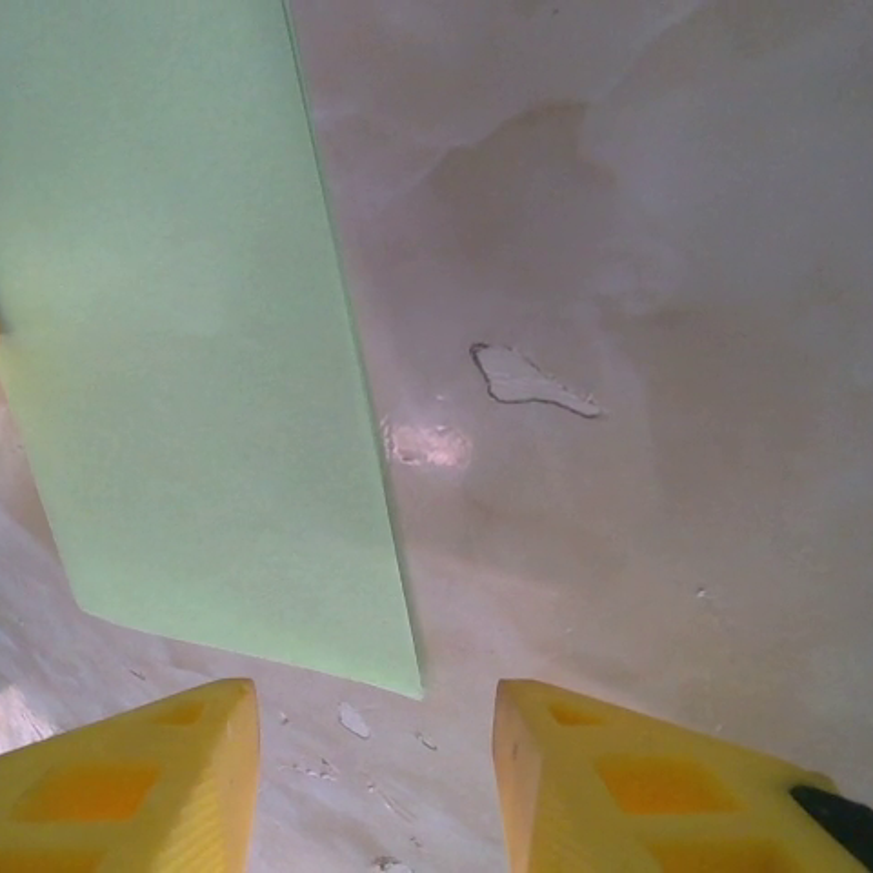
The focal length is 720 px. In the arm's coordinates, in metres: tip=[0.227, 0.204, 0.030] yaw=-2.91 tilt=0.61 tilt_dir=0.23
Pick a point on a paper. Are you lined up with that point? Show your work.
Paper: pixel (115, 153)
Going straight down, the gripper lands at: (456, 625)
Offset right in the image ≈ -0.062 m
Offset up in the image ≈ 0.065 m
Image right, in the arm's axes = (cos(yaw), sin(yaw)) = (cos(-2.91), sin(-2.91)) = (-0.973, -0.230)
Image up, in the arm's axes = (-sin(yaw), cos(yaw)) = (0.230, -0.973)
Move = offset right × image right + offset up × image up = -0.062 × (-0.973, -0.230) + 0.065 × (0.230, -0.973) = (0.075, -0.049) m
New position = tip + move = (0.227, 0.204) + (0.075, -0.049) = (0.302, 0.155) m
Distance to move = √(0.075² + (-0.049)²) = 0.090 m
Lined up (within 0.02 m)? 0.090 ≥ 0.02, so no
